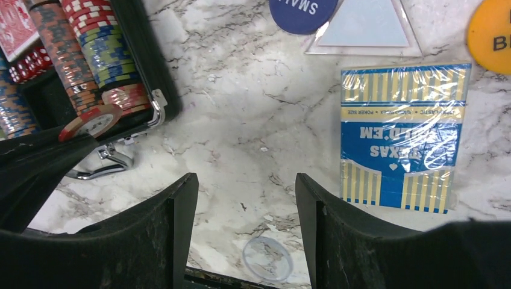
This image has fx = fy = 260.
* **approach-axis distance from the gripper tips to the orange round button at (489,37) (inches):** 2
* **end effector to the blue round button at (300,15) axial (inches):** 4
* **the orange round button at (489,37) sideways distance from gripper (inches; positive means right):** 5
* **the blue round button at (300,15) side relative to gripper (left/right):** right
